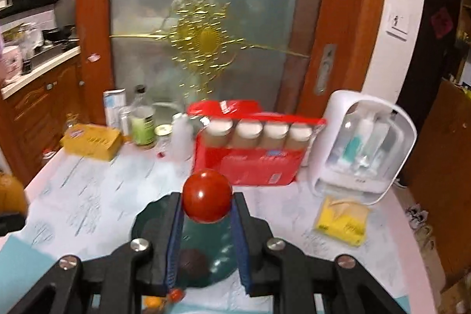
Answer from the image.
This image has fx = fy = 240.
### If the image were rotated by two quarter turns, would the yellow tissue pack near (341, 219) sit on the right or left?
A. right
B. left
B. left

### In a swap of the yellow tissue pack and the red tomato near (206, 193), is the red tomato near (206, 193)'s trip across the image toward the left or right?
A. left
B. right
B. right

### Suppose a cable pulls the yellow tissue pack and the red tomato near (206, 193) toward the lens at the same speed. Does the red tomato near (206, 193) arrive first?
A. yes
B. no
A. yes

### Is the red tomato near (206, 193) less likely than the yellow tissue pack to fit entirely within the robot hand?
A. yes
B. no
B. no

### Would a depth camera at this viewpoint give the yellow tissue pack a lesser depth reading than the red tomato near (206, 193)?
A. no
B. yes
A. no

